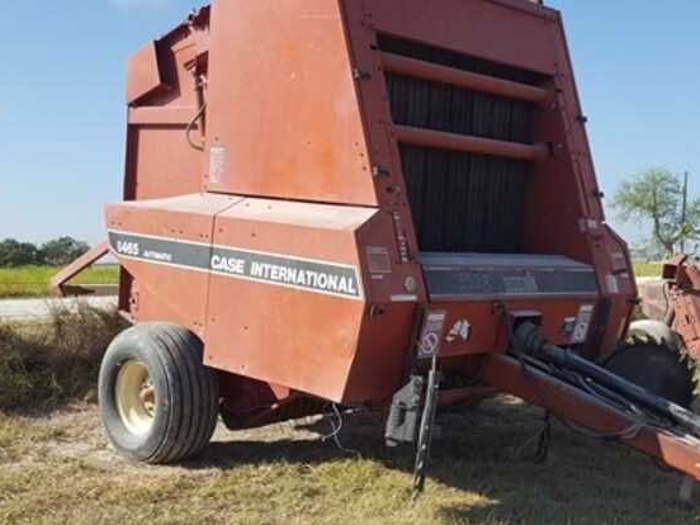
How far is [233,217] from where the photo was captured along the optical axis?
5006 millimetres

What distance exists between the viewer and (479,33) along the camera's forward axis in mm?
5481

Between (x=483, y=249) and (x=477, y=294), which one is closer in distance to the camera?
(x=477, y=294)

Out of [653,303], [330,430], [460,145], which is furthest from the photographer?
[653,303]

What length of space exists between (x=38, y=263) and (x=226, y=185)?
24091 millimetres

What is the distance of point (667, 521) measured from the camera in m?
4.40

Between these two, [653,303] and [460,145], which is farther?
[653,303]

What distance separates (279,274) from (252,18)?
1479mm

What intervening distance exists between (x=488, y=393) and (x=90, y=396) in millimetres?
3381

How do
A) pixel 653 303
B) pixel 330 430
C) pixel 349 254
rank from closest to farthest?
pixel 349 254 → pixel 330 430 → pixel 653 303

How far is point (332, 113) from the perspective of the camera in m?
4.73

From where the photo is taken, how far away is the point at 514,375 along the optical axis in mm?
4810

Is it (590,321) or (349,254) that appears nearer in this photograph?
(349,254)

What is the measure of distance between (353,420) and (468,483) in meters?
1.68

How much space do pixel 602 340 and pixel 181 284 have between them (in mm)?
2474

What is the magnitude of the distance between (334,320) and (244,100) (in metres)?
1.51

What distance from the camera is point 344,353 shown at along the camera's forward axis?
4.38 meters

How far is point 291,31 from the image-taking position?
4963mm

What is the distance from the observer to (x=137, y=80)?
6535 mm

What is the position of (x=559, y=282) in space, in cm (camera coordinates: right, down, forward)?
(118, 11, 531)

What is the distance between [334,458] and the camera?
5538 millimetres

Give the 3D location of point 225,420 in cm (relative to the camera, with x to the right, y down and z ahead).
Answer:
(-70, 89, 548)

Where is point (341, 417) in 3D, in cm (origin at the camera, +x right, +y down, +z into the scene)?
(-5, 93, 577)
